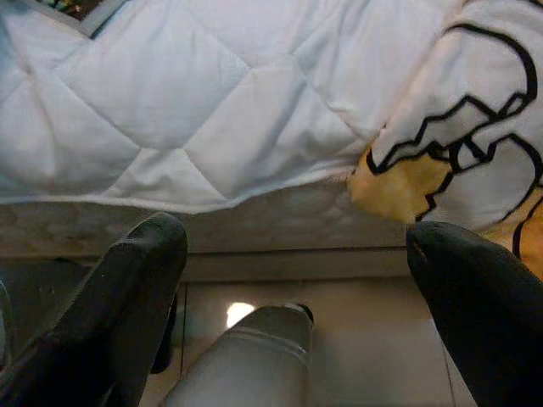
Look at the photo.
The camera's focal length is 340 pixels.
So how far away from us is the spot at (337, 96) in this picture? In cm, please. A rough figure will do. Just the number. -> 28
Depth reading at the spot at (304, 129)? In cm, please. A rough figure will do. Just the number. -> 28
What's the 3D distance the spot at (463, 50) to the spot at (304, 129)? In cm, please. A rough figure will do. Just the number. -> 13
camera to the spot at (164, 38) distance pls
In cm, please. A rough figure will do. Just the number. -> 28
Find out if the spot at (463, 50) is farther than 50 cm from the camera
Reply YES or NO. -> NO
